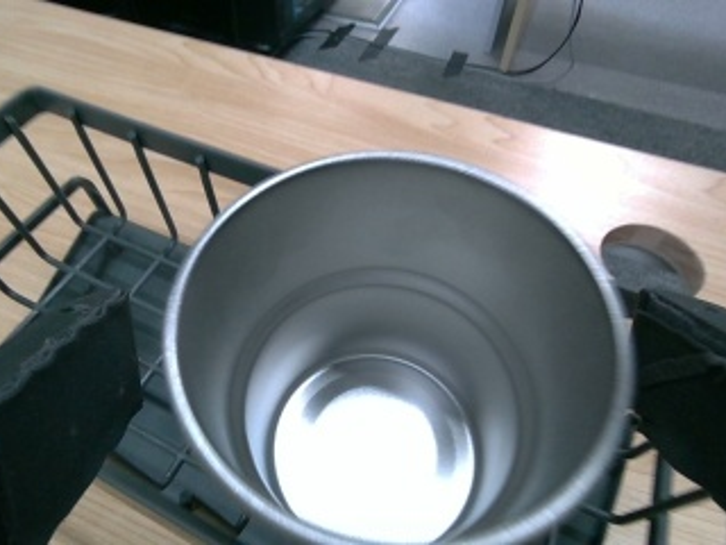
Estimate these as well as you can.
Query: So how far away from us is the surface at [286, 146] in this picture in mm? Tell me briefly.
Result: The depth of the surface at [286, 146] is 304 millimeters.
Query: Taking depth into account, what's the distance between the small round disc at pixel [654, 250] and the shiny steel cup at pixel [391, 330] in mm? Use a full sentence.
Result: As the crow flies, the small round disc at pixel [654, 250] to the shiny steel cup at pixel [391, 330] is 205 millimeters.
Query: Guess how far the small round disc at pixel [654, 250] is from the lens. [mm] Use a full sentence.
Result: The z-distance from the camera to the small round disc at pixel [654, 250] is 273 millimeters.
